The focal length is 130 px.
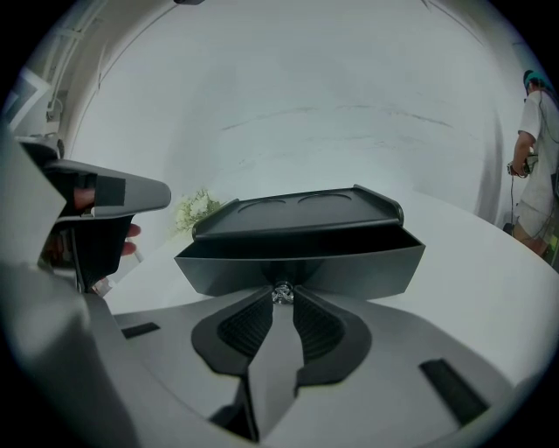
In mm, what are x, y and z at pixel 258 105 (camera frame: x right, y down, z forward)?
(-72, -389, 350)

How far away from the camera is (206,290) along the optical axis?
0.13 m

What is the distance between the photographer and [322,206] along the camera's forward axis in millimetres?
163

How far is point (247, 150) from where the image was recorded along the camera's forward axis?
16.48 inches

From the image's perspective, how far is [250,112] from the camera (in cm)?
36.2

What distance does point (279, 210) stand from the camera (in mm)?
178

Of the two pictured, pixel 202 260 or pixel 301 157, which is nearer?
pixel 202 260

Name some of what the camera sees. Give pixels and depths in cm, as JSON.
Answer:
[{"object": "black box", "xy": [297, 211], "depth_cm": 16.3}]

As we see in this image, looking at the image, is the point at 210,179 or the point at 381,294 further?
the point at 210,179

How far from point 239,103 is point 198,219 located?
411 millimetres

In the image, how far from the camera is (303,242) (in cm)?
13.4

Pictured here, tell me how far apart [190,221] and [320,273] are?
0.40 meters

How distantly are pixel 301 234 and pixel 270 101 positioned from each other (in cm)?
46.5

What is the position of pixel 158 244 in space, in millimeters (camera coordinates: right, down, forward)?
(-797, 141, 674)

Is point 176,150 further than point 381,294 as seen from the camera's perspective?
Yes

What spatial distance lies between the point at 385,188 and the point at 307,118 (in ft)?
1.24

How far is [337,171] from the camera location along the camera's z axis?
1.364 feet

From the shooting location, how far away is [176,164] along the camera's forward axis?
0.46m
